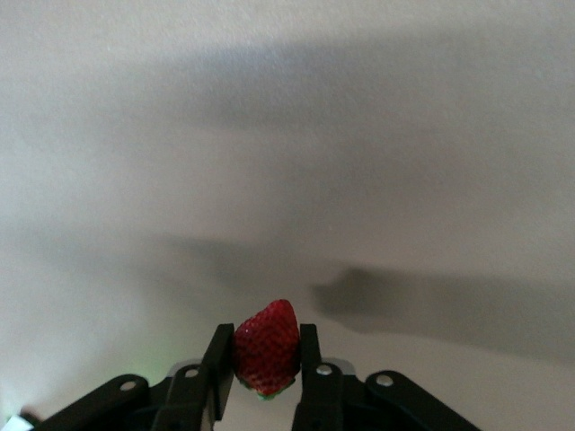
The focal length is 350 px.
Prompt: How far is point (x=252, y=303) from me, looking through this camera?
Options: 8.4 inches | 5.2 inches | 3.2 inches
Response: 8.4 inches

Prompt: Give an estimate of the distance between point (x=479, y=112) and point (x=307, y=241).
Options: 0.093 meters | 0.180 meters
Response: 0.093 meters

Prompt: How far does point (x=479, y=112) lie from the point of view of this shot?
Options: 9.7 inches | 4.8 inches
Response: 4.8 inches

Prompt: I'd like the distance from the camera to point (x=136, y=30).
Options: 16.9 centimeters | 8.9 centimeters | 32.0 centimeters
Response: 16.9 centimeters

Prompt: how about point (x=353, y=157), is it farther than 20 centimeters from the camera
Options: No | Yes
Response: No

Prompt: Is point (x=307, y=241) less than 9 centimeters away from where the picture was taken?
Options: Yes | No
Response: No

